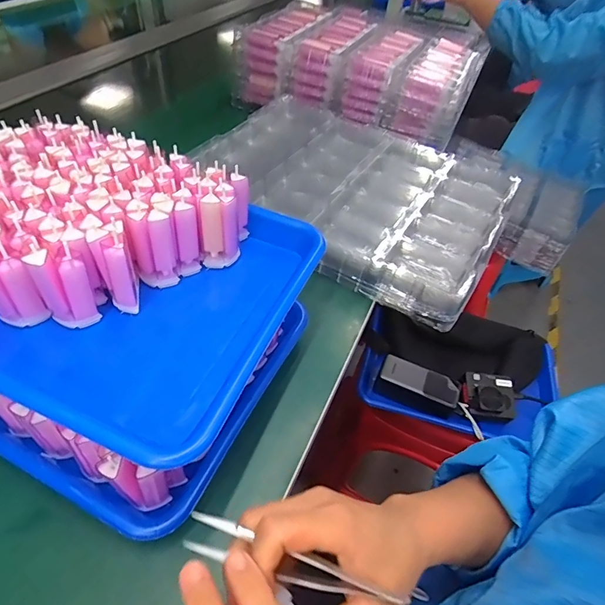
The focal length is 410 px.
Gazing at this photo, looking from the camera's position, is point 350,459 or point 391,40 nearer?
point 391,40

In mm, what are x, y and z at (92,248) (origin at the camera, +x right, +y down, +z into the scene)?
(-148, -38, 289)

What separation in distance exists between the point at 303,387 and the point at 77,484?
0.974ft

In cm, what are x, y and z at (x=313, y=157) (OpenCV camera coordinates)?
(1.6, -22.0, 62.2)

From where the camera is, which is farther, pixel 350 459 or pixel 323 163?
pixel 350 459

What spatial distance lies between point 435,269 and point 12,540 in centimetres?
46.0

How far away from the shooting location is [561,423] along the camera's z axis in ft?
0.99

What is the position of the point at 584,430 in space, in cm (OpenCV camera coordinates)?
(20.4, 9.3, 29.6)

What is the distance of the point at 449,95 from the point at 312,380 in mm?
507

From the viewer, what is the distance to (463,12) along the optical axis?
3.898ft

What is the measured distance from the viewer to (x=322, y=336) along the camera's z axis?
0.52 meters

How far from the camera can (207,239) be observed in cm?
35.1

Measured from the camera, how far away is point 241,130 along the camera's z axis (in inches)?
24.91

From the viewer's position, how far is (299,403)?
0.55 meters

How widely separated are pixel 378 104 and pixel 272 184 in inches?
11.42

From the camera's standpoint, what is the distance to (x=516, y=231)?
92.4 centimetres

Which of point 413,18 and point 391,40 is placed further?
point 413,18

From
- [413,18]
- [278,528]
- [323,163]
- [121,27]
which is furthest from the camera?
[121,27]

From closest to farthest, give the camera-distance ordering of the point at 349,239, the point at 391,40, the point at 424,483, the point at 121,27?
the point at 349,239 → the point at 391,40 → the point at 424,483 → the point at 121,27

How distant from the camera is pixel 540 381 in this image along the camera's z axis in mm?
732

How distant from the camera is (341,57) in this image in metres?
0.69

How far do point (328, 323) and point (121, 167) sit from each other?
0.951ft

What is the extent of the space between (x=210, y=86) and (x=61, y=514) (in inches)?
73.84
